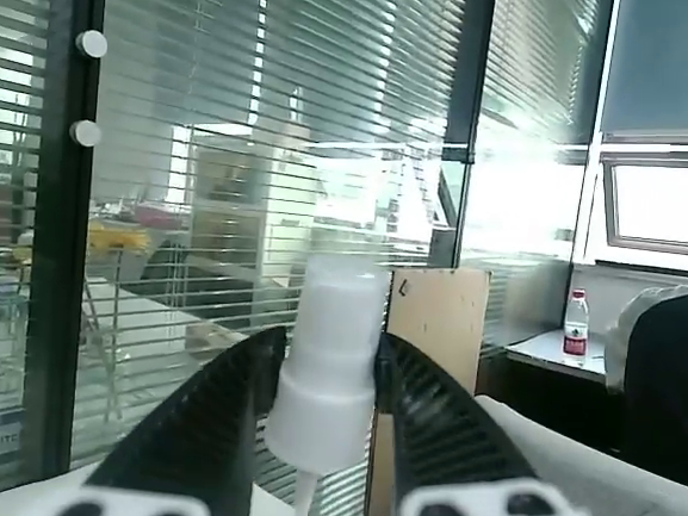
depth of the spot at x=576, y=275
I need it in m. 2.069
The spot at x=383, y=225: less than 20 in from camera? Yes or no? no
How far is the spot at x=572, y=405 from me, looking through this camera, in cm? 170.6
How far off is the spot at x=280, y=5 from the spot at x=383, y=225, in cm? 47.4
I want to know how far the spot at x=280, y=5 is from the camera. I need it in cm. 83.5
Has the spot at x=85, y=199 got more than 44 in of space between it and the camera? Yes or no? no
